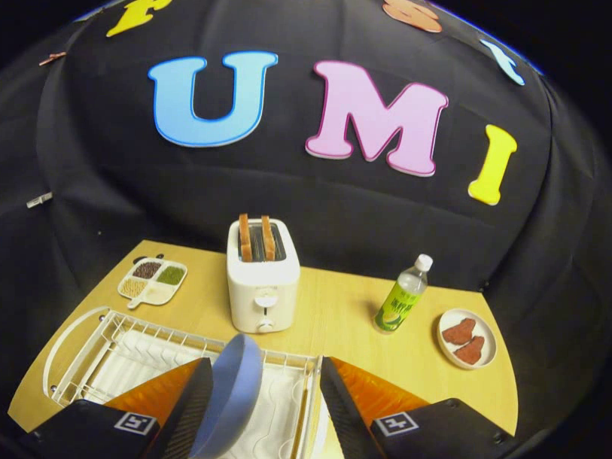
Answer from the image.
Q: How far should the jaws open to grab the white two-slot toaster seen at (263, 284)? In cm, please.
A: Looks like 11.9 cm.
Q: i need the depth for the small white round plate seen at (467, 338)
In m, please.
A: It's about 0.435 m away.
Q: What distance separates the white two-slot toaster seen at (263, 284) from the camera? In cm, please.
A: Somewhere near 38.7 cm.
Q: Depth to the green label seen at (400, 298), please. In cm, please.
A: Maybe 42.1 cm.
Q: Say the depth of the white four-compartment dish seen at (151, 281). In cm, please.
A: Depth: 55.8 cm.
